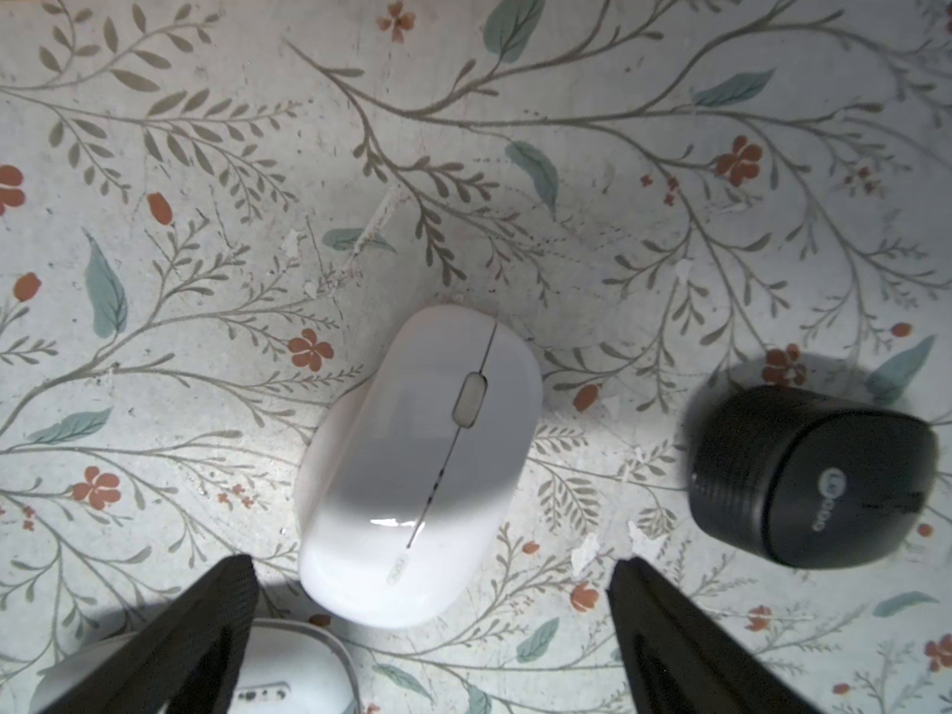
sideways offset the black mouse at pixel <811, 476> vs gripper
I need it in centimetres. right 12.3
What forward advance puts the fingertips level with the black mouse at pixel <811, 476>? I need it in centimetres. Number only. 3.9
